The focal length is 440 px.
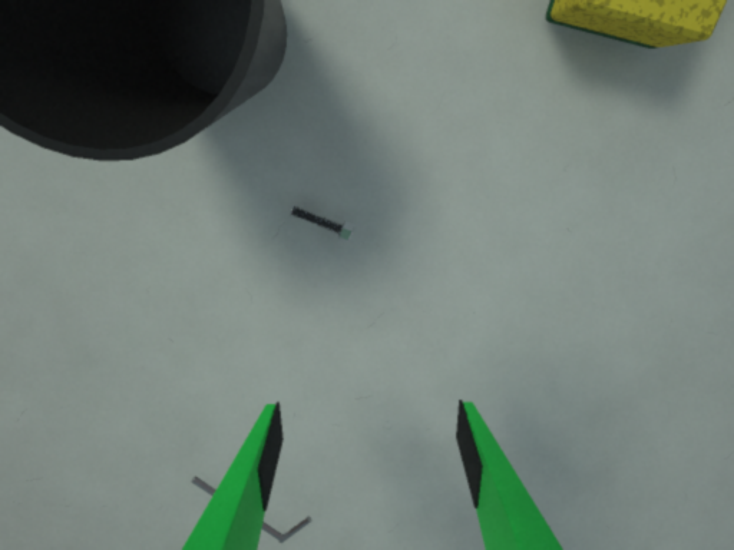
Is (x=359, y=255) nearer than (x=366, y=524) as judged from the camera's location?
Yes

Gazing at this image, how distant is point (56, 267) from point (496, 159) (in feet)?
0.809

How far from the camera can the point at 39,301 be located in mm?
255

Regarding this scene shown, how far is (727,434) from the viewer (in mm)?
296

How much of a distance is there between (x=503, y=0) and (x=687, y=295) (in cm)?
19.2

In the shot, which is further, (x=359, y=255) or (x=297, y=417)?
(x=297, y=417)

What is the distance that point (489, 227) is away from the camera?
240 millimetres

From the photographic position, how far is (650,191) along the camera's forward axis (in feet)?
0.767

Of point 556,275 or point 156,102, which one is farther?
point 556,275

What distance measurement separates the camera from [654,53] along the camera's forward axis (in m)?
0.209

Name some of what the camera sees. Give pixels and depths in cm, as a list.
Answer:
- bolt (326, 224): 23.3 cm
- hex key (265, 526): 32.1 cm
- cup (131, 70): 17.5 cm

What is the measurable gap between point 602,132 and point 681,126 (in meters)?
0.039

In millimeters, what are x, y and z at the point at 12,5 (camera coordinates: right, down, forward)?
(-104, -79, 130)

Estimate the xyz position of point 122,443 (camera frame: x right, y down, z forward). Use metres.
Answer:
(-0.162, 0.112, 0.295)

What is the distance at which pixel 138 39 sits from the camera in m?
0.187

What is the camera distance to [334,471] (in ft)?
1.002

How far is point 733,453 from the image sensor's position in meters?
0.302

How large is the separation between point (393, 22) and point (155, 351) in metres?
0.224
